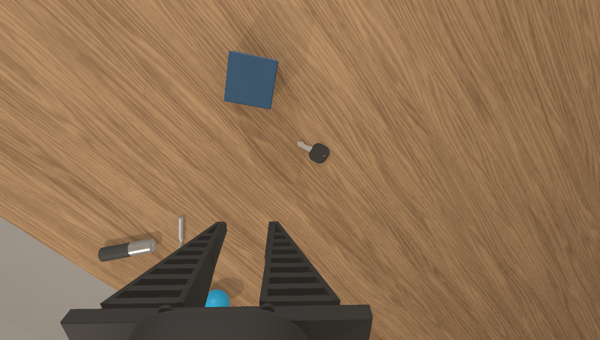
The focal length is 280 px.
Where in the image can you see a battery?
[127,249]

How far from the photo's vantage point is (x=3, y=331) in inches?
61.90

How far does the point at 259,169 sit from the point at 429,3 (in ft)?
0.86

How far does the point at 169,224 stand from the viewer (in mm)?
372

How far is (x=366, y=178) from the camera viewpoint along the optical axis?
14.86 inches

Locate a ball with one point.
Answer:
(217, 299)

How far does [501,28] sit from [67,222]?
0.57 metres

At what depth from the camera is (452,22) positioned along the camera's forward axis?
314 mm

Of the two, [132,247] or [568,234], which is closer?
[132,247]

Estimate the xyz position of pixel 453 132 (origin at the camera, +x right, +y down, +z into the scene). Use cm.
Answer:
(19.6, -4.8, 36.5)

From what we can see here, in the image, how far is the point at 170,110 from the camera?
31.7cm

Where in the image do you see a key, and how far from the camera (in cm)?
(316, 151), 35.2 cm

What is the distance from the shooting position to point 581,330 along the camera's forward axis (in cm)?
55.8

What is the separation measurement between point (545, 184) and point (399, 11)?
331 millimetres

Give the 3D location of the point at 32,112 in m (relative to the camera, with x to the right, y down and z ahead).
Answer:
(-0.286, -0.061, 0.303)

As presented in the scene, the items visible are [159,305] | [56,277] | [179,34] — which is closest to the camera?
[159,305]

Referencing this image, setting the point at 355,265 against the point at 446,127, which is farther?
the point at 355,265

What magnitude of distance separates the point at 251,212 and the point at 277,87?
166 mm

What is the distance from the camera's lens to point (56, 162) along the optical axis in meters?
0.33

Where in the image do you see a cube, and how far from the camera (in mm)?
(250, 79), 271 mm

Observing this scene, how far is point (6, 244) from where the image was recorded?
4.509 ft
